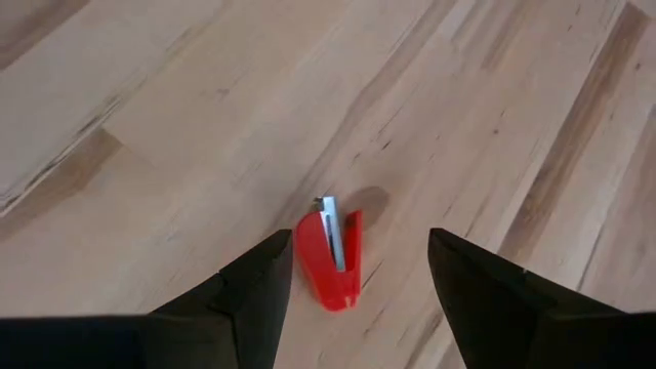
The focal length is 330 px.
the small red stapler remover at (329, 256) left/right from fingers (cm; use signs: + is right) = -1.3
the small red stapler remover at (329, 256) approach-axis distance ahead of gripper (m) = 0.016
